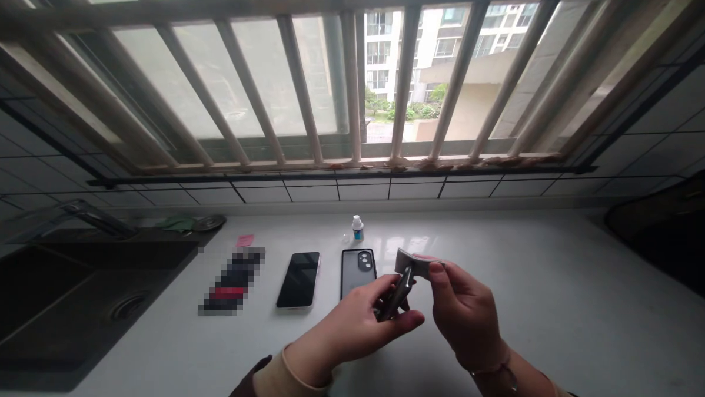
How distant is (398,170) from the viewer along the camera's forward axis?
49.7cm

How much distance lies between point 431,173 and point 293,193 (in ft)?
1.323

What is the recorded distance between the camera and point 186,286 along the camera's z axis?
16.00 inches

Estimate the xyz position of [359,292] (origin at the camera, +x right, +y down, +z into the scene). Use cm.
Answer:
(1.0, 17.9, 27.2)

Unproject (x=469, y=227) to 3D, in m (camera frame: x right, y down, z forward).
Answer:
(0.352, 0.116, 0.567)

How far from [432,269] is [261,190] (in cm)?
52.9

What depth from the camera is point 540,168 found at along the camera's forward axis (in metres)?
0.491

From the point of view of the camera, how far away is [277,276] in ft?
1.351

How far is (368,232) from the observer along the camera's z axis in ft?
1.852

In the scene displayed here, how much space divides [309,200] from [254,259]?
0.251 metres

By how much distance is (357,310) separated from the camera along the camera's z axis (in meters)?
0.251

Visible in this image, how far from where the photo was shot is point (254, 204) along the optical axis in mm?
602

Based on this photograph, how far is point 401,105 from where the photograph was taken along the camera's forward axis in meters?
0.388

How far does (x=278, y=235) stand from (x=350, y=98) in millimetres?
483

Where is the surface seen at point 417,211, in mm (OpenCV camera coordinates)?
(214, 57, 621)

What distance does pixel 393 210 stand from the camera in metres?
0.606
